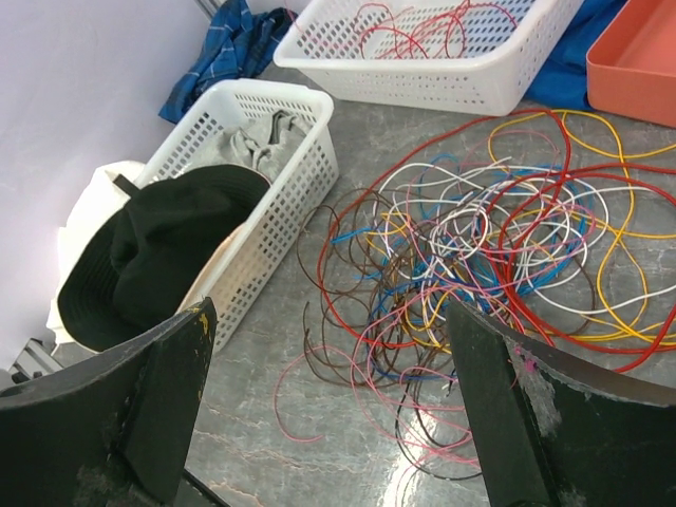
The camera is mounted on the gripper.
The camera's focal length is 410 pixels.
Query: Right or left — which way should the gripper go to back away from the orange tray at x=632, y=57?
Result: left
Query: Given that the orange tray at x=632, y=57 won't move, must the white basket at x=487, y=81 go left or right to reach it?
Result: right
